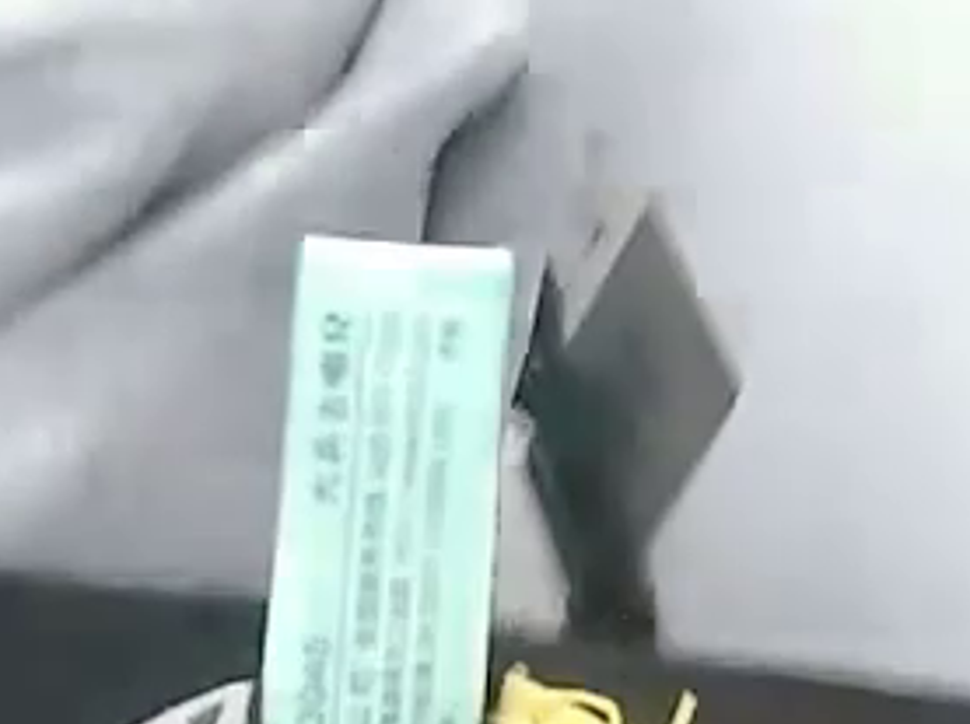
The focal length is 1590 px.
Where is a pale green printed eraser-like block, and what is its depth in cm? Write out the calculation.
Pixel: (386, 613)
Opposite edges: (265, 657), (485, 673)
Span in the image = sqrt((485 - 265)^2 + (673 - 657)^2) = 221 px
Real span ≈ 1.6 cm
Distance = focal length * real span / span in the image = 1590 * 1.6 / 221 = 11.5 cm
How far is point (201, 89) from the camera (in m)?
0.572
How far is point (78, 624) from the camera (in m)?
0.521
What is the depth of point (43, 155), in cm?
55.5
